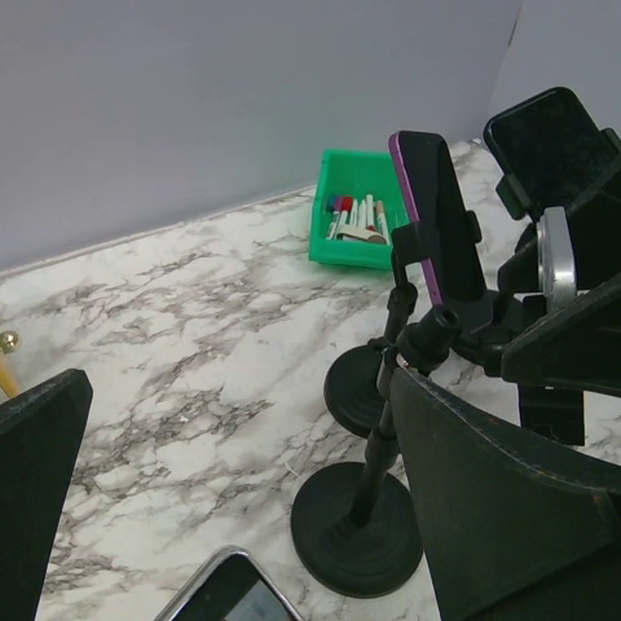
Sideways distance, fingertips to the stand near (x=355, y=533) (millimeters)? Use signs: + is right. 82
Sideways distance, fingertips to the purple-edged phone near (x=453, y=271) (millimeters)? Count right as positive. 139
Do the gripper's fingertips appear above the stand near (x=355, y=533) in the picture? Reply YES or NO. YES
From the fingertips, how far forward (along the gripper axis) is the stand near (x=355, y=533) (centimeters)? 4.8
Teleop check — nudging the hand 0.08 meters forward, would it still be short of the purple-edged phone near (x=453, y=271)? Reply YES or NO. YES
